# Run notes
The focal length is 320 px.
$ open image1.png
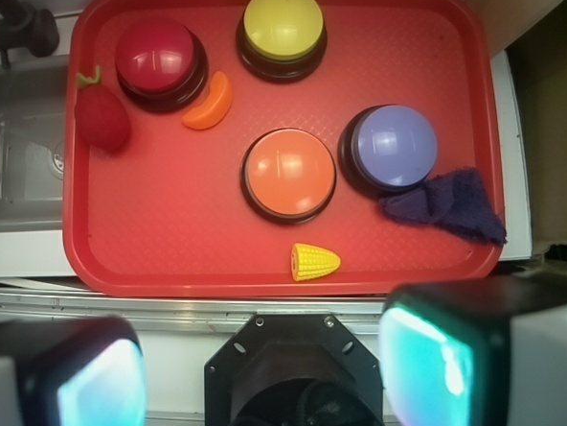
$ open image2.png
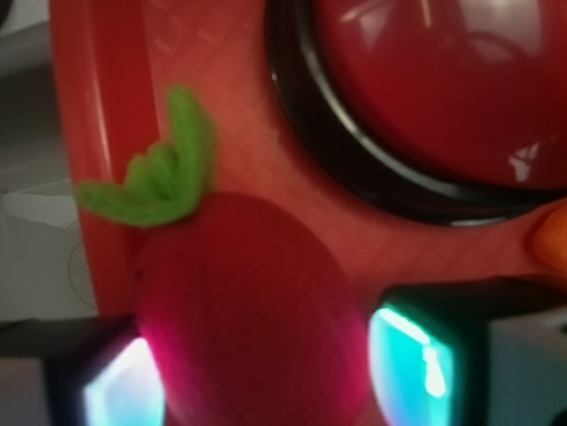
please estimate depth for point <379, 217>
approximately 3.1 inches
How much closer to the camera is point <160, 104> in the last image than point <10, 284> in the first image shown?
7.7 inches
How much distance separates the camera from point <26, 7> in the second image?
approximately 3.2 inches
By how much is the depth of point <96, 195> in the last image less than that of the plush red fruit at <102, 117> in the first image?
7.6 inches
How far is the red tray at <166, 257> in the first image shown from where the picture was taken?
approximately 11.1 inches
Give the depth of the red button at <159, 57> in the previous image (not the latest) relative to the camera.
approximately 10.3 inches
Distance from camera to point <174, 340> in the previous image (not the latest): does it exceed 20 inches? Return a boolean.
false
